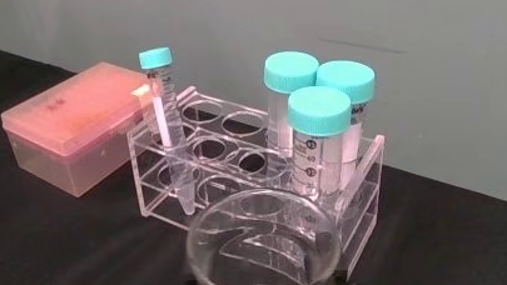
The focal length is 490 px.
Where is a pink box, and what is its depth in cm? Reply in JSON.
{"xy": [68, 130], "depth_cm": 38.4}
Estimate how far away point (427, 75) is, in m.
0.659
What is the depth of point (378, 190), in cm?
34.4
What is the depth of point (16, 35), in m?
1.172
